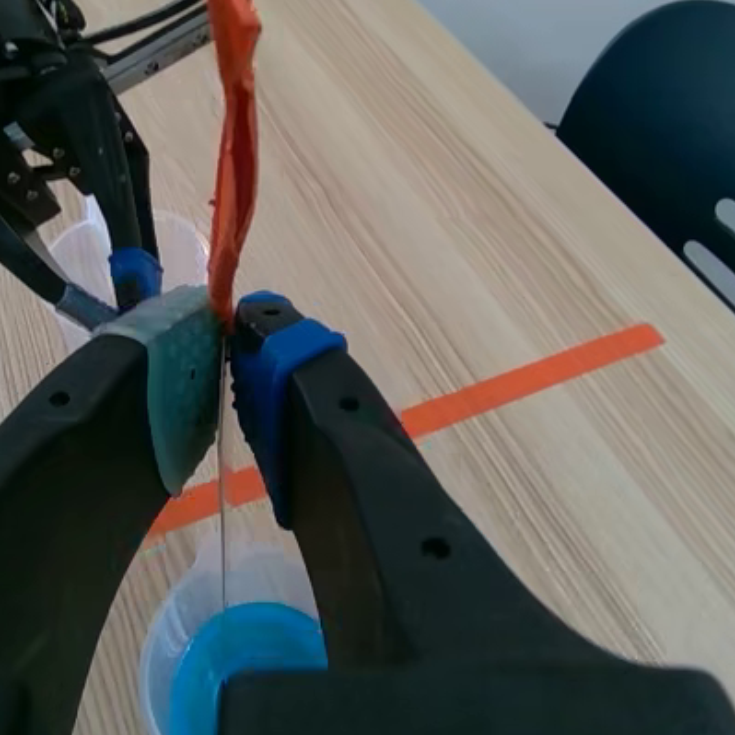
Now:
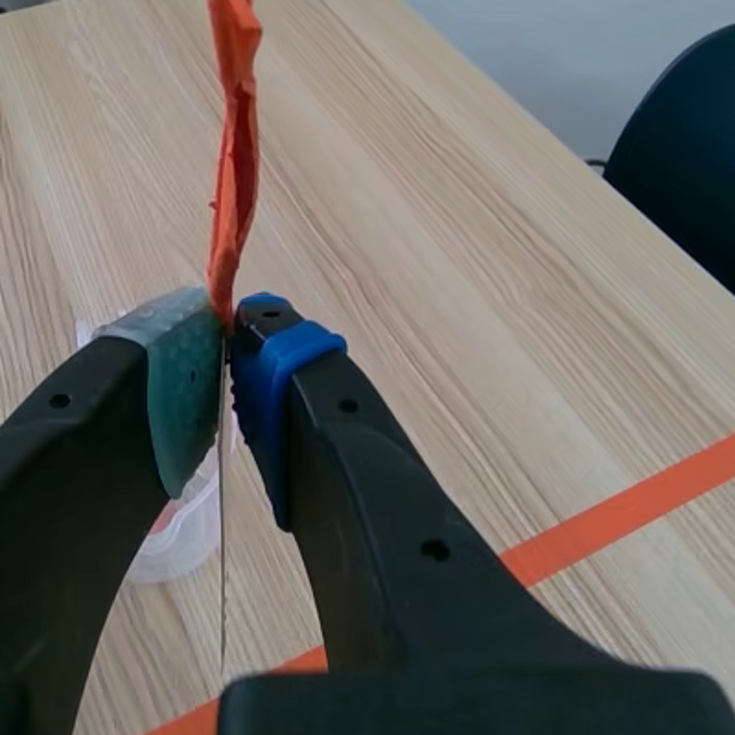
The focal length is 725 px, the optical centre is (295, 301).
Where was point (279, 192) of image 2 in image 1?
[263, 120]
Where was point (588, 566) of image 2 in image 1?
[495, 415]
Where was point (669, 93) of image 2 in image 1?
[612, 62]
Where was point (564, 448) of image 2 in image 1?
[486, 329]
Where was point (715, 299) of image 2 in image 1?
[628, 227]
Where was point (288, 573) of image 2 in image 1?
hidden
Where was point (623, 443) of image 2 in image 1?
[536, 328]
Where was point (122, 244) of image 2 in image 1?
hidden
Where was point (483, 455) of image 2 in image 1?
[418, 331]
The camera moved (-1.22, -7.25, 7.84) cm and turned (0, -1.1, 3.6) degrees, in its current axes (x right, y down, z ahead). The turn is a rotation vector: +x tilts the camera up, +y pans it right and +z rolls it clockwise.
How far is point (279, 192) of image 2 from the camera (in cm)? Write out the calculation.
Same point in image 1: (263, 120)
Lens distortion: small
Corrected for the turn = (263, 120) rotated by (0, 1.1, -3.6) degrees = (266, 122)
Shift in y = 122 - 192 = -70 px
Pixels from centre = 122 - 301 = -179 px
Depth = (focal length · move down - pixels from centre · move ahead) / shift = (725 · (-7.25) - (-179) · 7.84) / (-70) = (-5256.25 - (-1403.36)) / (-70) = -3852.89 / (-70) = 55.0 cm
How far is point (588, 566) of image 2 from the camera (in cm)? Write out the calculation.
Same point in image 1: (495, 415)
Lens distortion: small
Corrected for the turn = (495, 415) rotated by (0, 1.1, -3.6) degrees = (517, 402)
Shift in y = 402 - 566 = -164 px
Pixels from centre = 402 - 301 = 101 px
Depth = (focal length · move down - pixels from centre · move ahead) / shift = (725 · (-7.25) - 101 · 7.84) / (-164) = (-5256.25 - 791.84) / (-164) = -6048.09 / (-164) = 36.9 cm
